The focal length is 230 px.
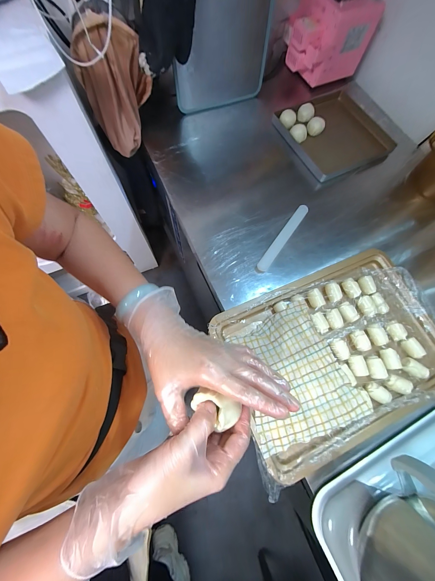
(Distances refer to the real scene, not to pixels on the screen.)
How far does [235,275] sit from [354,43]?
0.808m

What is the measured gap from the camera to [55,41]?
0.529m

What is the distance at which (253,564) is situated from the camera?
41.37 inches

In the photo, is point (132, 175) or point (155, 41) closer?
point (155, 41)

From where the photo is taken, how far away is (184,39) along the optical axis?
55.3cm

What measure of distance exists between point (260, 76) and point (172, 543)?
186.6cm

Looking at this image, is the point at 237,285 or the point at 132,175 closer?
the point at 237,285

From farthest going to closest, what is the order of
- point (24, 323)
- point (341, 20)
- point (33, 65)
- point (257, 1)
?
point (341, 20) > point (257, 1) > point (33, 65) > point (24, 323)

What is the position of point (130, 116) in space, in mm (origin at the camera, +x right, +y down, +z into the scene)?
(-249, -495, 666)

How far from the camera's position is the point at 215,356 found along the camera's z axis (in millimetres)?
230

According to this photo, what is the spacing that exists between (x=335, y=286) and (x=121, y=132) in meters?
0.739

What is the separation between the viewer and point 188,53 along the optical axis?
0.584 meters

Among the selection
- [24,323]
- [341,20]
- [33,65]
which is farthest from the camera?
[341,20]

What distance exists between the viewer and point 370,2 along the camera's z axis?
0.629m

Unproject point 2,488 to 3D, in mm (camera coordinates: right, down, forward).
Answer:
(-148, 136, 161)

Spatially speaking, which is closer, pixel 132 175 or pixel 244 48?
pixel 244 48

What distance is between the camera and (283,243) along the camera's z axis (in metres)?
0.606

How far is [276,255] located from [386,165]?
0.525 meters

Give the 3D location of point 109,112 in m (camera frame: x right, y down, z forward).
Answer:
(-0.300, -0.495, 0.649)

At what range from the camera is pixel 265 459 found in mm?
427

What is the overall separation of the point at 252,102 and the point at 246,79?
0.226 feet

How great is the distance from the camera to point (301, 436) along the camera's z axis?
43.9cm

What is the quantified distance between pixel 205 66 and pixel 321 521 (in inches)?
43.39
